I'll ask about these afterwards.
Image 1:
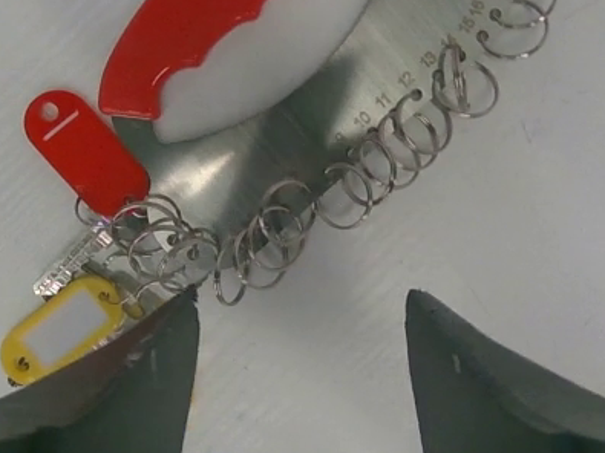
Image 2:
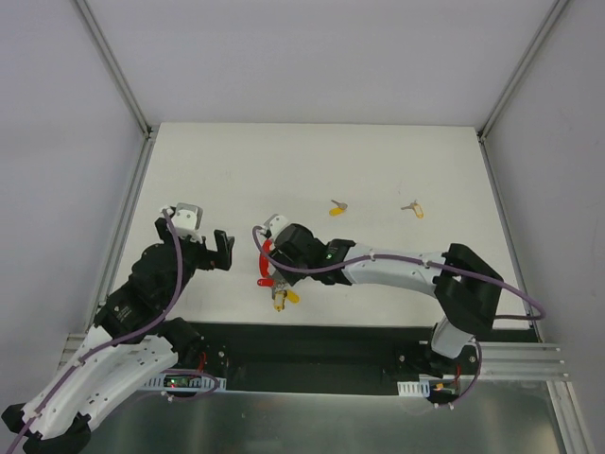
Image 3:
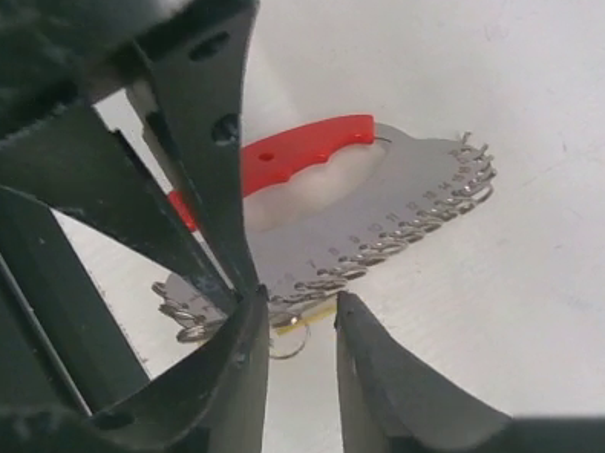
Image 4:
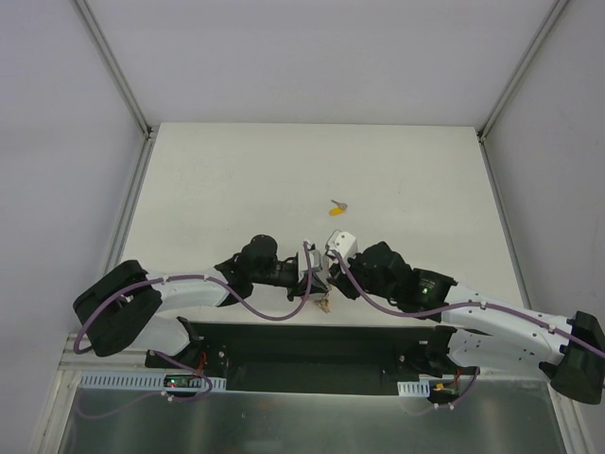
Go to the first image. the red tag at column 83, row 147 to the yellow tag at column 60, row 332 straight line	6.5 centimeters.
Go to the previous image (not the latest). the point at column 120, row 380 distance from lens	27.4 centimeters.
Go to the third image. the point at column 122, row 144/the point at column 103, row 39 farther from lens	The point at column 122, row 144.
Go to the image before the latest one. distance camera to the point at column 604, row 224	28.2 centimeters.
